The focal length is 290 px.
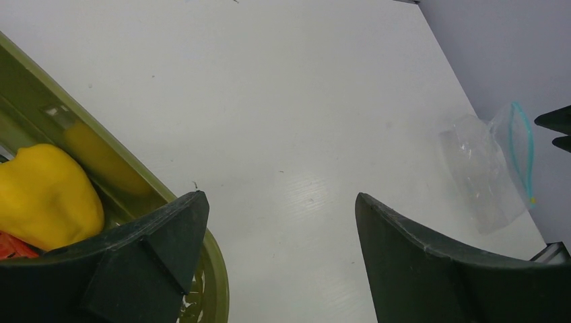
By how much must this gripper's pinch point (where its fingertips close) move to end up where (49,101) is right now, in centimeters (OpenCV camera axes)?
(-16.9, -6.2, 5.9)

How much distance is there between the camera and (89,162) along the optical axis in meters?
0.250

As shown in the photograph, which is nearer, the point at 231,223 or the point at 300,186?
the point at 231,223

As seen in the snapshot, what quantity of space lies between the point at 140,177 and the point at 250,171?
218 mm

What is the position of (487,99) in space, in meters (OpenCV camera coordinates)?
(0.503, -0.165, 0.733)

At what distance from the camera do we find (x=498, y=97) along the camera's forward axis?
28.14 inches

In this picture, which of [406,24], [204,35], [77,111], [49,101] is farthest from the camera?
[406,24]

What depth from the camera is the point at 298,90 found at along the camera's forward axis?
49.6 centimetres

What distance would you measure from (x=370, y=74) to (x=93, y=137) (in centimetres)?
53.1

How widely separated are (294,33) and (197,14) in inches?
6.94

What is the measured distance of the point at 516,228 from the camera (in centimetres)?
63.1

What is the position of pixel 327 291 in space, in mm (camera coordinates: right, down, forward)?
(51, 169, 390)

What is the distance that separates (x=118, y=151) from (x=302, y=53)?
1.377 ft

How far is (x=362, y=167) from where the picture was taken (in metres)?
0.497

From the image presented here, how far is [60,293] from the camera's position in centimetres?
5.6

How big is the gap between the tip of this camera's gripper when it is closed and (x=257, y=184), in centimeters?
25.4

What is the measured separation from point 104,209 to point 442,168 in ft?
1.909

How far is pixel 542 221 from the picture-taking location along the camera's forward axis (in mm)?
679

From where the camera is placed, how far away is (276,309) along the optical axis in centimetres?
35.2

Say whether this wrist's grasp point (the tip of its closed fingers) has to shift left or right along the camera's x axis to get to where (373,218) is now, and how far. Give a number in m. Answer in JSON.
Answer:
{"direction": "right", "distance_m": 0.038}

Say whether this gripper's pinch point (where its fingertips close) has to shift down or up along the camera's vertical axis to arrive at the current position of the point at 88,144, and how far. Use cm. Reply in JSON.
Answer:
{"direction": "up", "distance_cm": 3.3}

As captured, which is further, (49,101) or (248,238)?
(248,238)

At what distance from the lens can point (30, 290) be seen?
51mm

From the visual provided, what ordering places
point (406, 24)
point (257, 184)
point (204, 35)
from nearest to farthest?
point (257, 184) → point (204, 35) → point (406, 24)

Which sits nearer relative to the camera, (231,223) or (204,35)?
(231,223)

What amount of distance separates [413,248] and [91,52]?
435mm

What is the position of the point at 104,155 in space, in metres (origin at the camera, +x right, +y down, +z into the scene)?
(-0.142, -0.007, 0.222)
